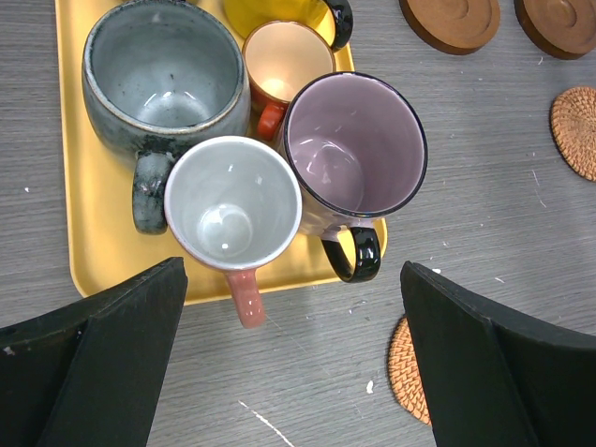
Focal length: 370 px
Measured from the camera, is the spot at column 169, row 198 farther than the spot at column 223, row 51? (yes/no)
no
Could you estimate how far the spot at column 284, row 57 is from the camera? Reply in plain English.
Roughly 25.1 cm.
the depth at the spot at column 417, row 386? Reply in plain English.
Looks like 27.8 cm.
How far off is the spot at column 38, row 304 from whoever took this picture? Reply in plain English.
It's 22.8 cm away.
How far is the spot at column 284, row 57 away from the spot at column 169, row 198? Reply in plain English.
They're about 13.7 cm apart.
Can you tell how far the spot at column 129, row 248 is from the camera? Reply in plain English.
It's about 24.8 cm away.
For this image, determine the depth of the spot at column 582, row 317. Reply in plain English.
It's about 33.7 cm away.
